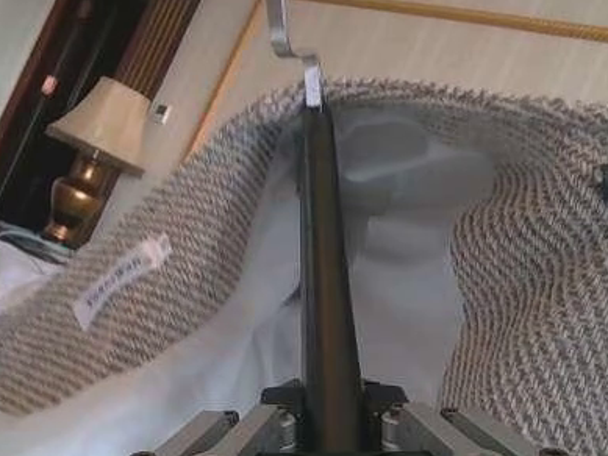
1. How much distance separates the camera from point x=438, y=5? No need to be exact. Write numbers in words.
Seven feet
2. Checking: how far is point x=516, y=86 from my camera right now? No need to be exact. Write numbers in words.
Seven feet
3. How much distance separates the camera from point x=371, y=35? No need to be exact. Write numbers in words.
Eight feet
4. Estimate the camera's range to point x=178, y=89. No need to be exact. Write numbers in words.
Nine feet
